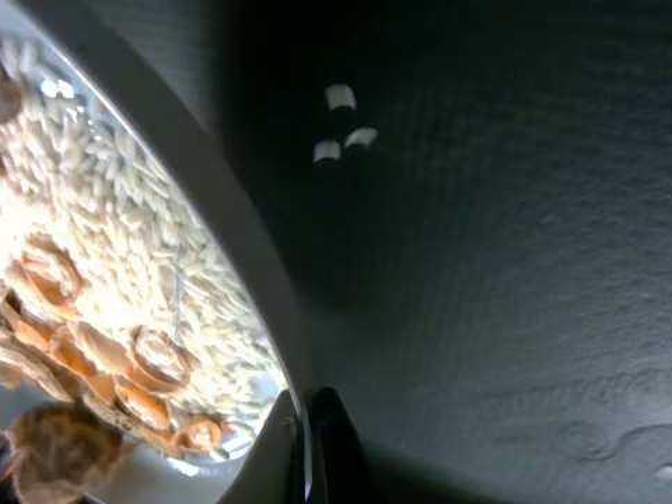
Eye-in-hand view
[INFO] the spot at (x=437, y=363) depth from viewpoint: 171 mm
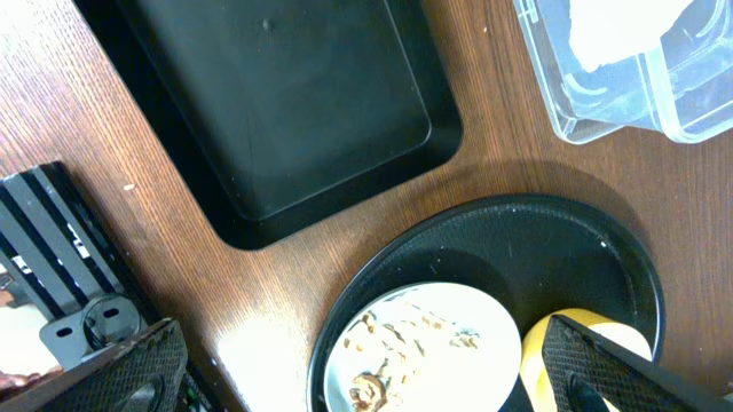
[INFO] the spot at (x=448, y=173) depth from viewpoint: 313 mm
